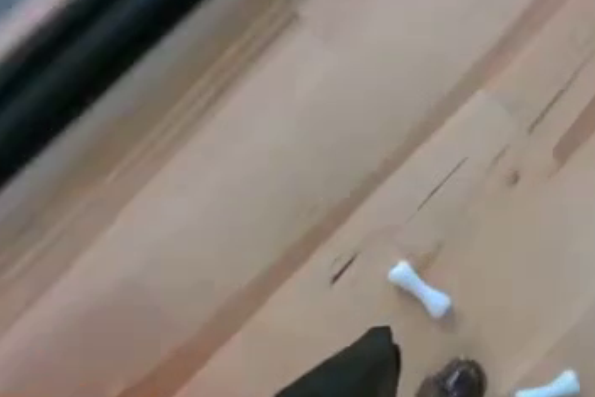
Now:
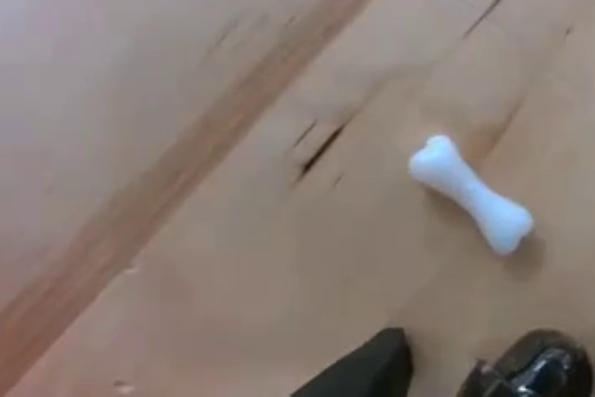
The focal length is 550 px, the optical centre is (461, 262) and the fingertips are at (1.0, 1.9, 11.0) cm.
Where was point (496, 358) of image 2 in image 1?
[437, 372]
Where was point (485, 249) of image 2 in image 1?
[427, 316]
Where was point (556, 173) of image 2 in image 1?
[462, 277]
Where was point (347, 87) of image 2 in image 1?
[358, 237]
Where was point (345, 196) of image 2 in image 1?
[355, 292]
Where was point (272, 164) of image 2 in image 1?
[318, 277]
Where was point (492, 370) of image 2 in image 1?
[435, 378]
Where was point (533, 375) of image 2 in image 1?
[454, 379]
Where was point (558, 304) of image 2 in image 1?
[468, 344]
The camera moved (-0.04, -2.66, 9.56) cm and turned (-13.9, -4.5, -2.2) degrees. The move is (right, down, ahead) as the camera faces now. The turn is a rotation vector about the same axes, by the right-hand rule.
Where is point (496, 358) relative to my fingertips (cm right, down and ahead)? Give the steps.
In image 1: (437, 372)
Lens distortion: small
With the camera's turn undone = (437, 372) rotated by (13.9, 4.5, 2.2) degrees = (479, 237)
Parallax in y = 237 − 358 = -121 px
Pixels from centre = 237 − 262 = -25 px
Depth = (focal length × move down − pixels from centre × move ahead) ÷ parallax = (550 × (-2.66) − (-25) × 9.56) ÷ (-121) = (-1463 − (-239)) ÷ (-121) = -1224 ÷ (-121) = 10.1 cm
Right of the camera = (x − centre x) × depth ÷ focal length = (496 − 461) × 10.1 ÷ 550 = 0.6 cm
Down from the camera = (y − centre y) × depth ÷ focal length = (358 − 262) × 10.1 ÷ 550 = 1.8 cm
Offset = (right, down, depth) − fingertips = (0.6, 1.8, 10.1) − (1.0, 1.9, 11.0) = (-0.4, -0.1, -0.9) cm
Would closing now pinch that exact spot? yes
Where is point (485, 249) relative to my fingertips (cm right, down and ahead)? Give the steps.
In image 1: (427, 316)
Lens distortion: small
With the camera's turn undone = (427, 316) rotated by (13.9, 4.5, 2.2) degrees = (471, 181)
Parallax in y = 181 − 249 = -68 px
Pixels from centre = 181 − 262 = -81 px
Depth = (focal length × move down − pixels from centre × move ahead) ÷ parallax = (550 × (-2.66) − (-81) × 9.56) ÷ (-68) = (-1463 − (-774.36)) ÷ (-68) = -688.64 ÷ (-68) = 10.1 cm
Right of the camera = (x − centre x) × depth ÷ focal length = (485 − 461) × 10.1 ÷ 550 = 0.4 cm
Down from the camera = (y − centre y) × depth ÷ focal length = (249 − 262) × 10.1 ÷ 550 = -0.2 cm
Offset = (right, down, depth) − fingertips = (0.4, -0.2, 10.1) − (1.0, 1.9, 11.0) = (-0.6, -2.1, -0.9) cm
Would closing now pinch that exact spot? no
